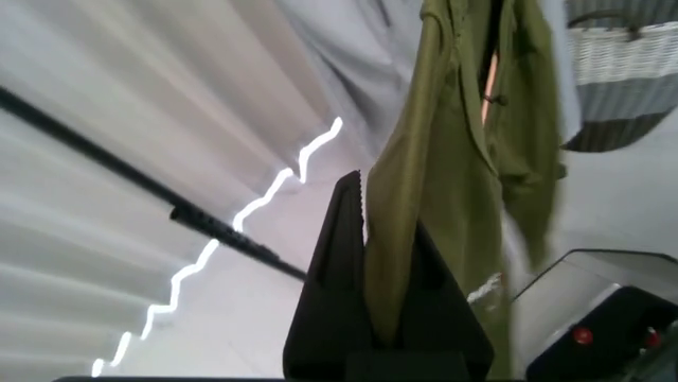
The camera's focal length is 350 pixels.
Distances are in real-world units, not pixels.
Straight-line distance, the spot at (609, 283) to the spot at (274, 304): ninety-nine centimetres.
From the lens, the spot at (102, 116) is about ninety-seven centimetres away.
For the spot at (215, 135) versus the spot at (609, 283), closer to the camera is the spot at (609, 283).
Going straight from the spot at (215, 135) to the spot at (70, 137) covers eighty-three centimetres.
The camera's distance to the spot at (70, 137) comes out to forty-one centimetres.
The camera's distance to the spot at (217, 285) comes out to one hundred thirty-nine centimetres.
